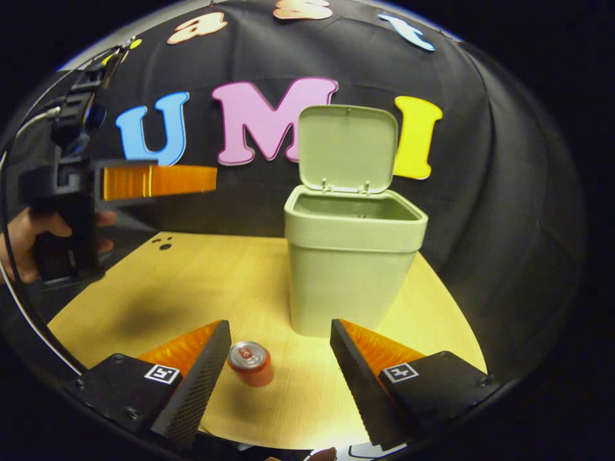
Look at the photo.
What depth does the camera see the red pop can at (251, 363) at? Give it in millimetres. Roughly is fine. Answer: 202mm
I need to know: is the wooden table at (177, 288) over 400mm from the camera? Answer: Yes
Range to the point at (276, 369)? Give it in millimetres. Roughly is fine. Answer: 283mm
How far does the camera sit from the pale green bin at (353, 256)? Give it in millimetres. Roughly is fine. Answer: 264mm
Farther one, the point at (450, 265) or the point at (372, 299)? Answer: The point at (450, 265)
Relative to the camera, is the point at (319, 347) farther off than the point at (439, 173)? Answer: No
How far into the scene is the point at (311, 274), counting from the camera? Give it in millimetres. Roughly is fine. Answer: 288mm
